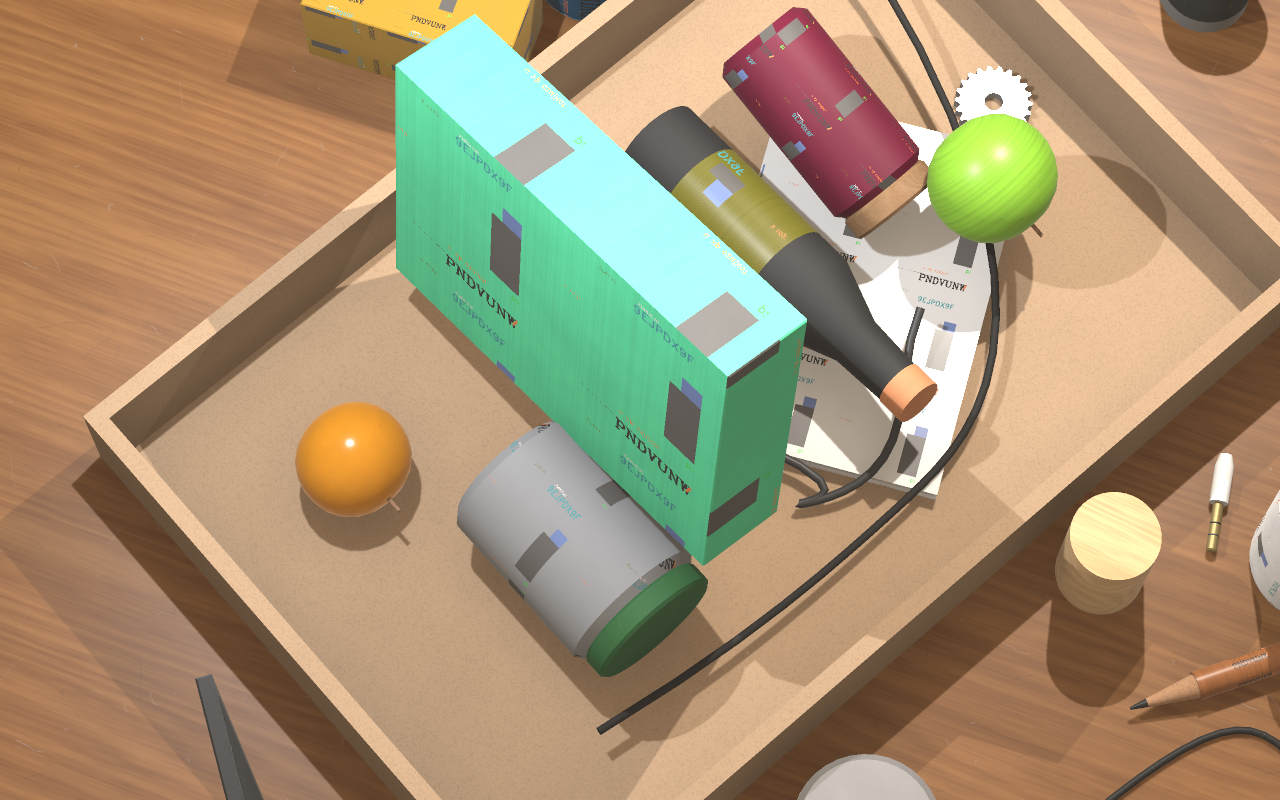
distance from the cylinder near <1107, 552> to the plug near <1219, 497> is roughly 0.11 meters
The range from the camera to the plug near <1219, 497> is 2.16 meters.
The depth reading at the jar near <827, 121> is 2.15 meters.
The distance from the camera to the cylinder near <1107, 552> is 2.08 meters.
